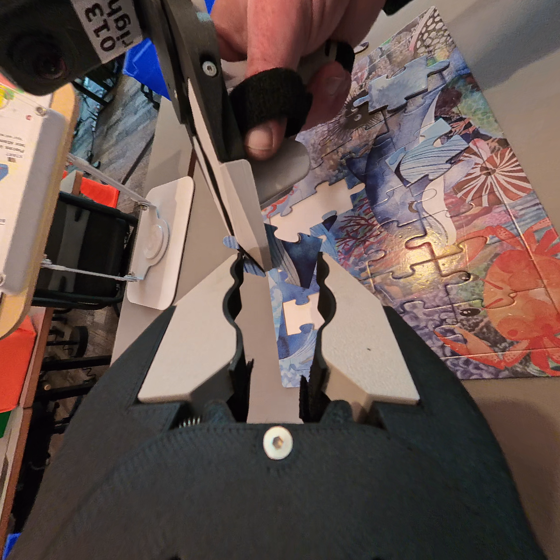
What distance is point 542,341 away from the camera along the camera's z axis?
137 mm

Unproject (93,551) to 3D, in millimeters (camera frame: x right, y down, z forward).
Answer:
(-29, 42, 37)

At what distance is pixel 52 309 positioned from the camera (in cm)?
119.2

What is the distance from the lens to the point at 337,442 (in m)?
0.049

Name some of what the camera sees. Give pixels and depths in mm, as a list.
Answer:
- grey table (515,45): 166 mm

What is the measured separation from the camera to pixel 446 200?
0.577 ft

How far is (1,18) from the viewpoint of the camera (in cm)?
9.8

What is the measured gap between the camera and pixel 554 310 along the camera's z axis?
13.6cm

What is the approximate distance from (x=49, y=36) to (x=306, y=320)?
0.238 meters

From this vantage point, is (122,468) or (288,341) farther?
(288,341)

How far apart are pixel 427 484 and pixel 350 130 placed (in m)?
0.268

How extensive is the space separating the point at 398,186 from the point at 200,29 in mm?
168

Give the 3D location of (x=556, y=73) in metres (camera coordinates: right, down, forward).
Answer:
(0.178, -0.133, 0.152)

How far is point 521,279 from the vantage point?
0.146 m

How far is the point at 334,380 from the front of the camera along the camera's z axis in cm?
6.8

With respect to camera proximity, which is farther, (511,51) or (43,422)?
(43,422)

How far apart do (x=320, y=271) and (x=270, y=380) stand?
0.165 metres

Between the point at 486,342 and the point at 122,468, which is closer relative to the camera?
the point at 122,468
